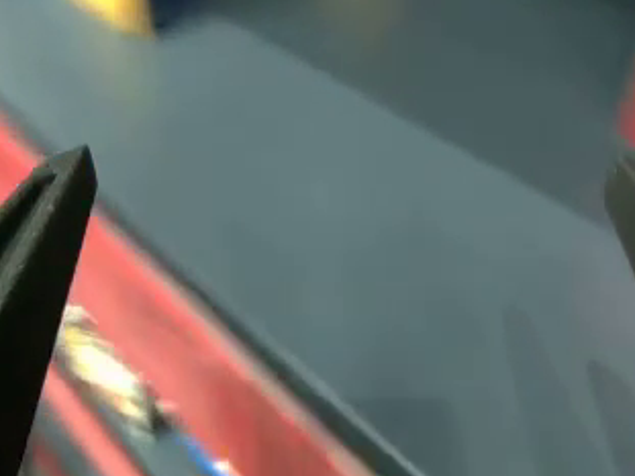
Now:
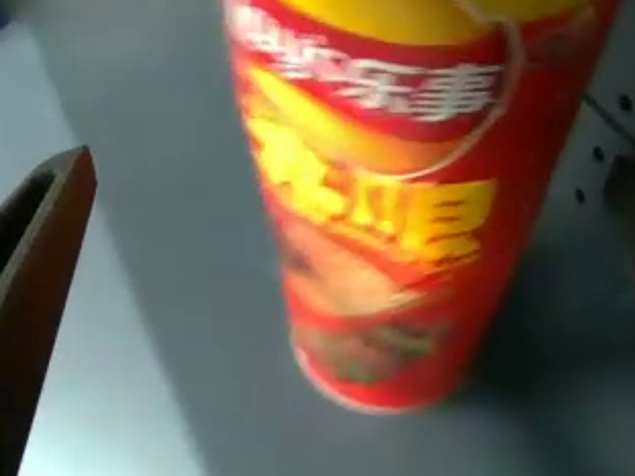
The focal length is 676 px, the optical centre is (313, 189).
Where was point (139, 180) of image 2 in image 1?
[415, 64]
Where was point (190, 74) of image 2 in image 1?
out of view
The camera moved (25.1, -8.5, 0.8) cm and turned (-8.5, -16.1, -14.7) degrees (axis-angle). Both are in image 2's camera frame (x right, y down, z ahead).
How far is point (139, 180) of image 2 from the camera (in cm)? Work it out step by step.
In image 1: (415, 64)
Lens distortion: small
With the camera's turn undone = (415, 64) rotated by (8.5, 16.1, 14.7) degrees = (678, 1)
Shift in x = 678 − 139 = 539 px
Pixels from centre = 678 − 313 = 365 px
Depth = (focal length × move right − pixels from centre × move ahead) / shift = (676 × 25.1 − 365 × 0.8) / 539 = (16967.6 − 292) / 539 = 16675.6 / 539 = 30.9 cm
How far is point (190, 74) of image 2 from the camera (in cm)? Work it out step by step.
In image 1: out of view, so can't triangulate
Depth ≈ 35.0 cm
